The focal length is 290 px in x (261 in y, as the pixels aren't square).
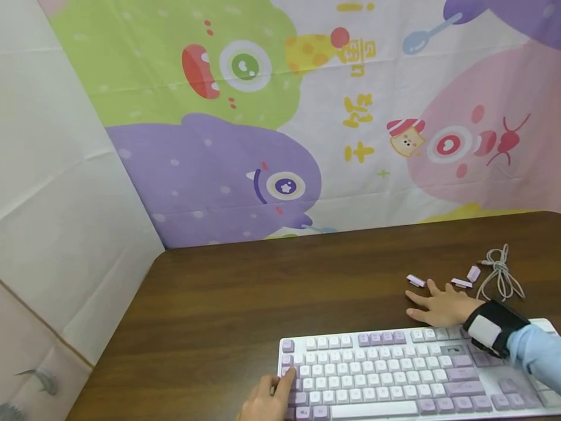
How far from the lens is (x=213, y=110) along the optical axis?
1.740 ft

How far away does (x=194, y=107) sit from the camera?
531 mm

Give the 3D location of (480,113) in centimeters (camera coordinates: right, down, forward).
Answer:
(37.3, -20.1, 50.8)

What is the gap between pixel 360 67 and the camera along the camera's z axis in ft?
1.55

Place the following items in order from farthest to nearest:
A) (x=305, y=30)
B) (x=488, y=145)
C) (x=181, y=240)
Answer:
(x=181, y=240) → (x=488, y=145) → (x=305, y=30)

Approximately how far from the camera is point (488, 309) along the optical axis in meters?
0.35

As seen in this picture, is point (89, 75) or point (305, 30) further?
point (89, 75)

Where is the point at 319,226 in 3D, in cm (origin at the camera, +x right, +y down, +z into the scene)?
(9.5, 4.2, 70.9)

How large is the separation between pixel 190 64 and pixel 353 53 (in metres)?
0.26

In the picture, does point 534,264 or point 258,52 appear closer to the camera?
point 258,52

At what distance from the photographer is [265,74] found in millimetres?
486

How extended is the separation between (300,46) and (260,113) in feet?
0.44

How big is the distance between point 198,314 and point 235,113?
0.42 meters

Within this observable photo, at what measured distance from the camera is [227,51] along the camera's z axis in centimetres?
46.8

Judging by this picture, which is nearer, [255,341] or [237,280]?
[255,341]

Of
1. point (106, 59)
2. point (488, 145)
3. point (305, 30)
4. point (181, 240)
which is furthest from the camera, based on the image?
point (181, 240)

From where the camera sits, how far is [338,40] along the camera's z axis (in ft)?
1.48

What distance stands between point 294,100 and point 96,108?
33.9cm

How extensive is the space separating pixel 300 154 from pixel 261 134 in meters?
0.09

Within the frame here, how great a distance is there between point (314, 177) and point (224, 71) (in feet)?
0.87

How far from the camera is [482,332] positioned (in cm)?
33.3

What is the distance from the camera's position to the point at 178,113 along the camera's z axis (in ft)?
1.77

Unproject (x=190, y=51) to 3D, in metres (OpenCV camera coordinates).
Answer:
(-0.136, -0.271, 0.473)
